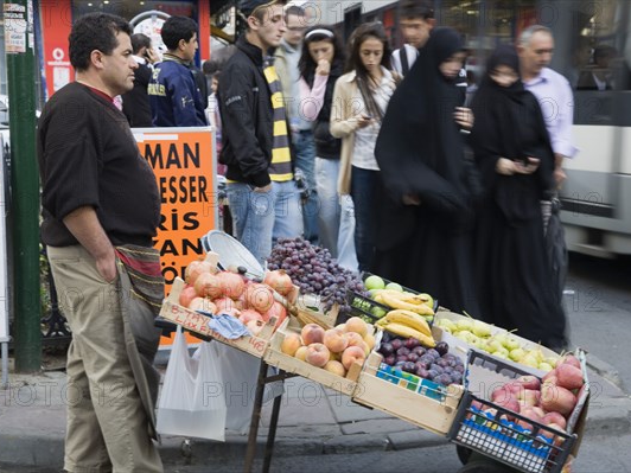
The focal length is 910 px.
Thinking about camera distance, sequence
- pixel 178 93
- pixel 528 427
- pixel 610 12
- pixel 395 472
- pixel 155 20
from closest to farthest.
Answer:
pixel 528 427
pixel 395 472
pixel 178 93
pixel 610 12
pixel 155 20

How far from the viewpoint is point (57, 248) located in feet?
13.0

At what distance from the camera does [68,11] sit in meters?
14.7

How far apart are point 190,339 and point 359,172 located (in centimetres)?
174

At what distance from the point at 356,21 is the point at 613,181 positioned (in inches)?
227

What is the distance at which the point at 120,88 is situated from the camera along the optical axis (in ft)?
13.2

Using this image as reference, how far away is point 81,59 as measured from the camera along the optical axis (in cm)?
391

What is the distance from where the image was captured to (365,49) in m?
6.58

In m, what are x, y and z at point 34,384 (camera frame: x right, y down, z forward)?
(-1.70, 0.90, 5.52)

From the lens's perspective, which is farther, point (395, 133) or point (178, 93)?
point (178, 93)

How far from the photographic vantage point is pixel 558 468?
3629 mm

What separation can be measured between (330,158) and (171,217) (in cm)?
182

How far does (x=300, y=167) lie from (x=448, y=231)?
2836mm

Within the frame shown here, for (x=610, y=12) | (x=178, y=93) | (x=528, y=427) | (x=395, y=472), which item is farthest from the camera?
(x=610, y=12)

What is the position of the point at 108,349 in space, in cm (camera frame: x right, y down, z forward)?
(-90, 49, 397)

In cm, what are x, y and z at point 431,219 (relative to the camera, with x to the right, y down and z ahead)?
(64, -9, 507)

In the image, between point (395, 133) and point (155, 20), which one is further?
point (155, 20)

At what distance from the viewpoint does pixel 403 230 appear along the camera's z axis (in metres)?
5.02

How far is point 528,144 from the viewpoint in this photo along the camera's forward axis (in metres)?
5.40

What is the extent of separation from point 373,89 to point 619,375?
265cm

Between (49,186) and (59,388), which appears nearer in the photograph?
(49,186)

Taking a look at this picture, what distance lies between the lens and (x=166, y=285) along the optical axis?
5840 millimetres

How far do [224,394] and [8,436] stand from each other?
128cm
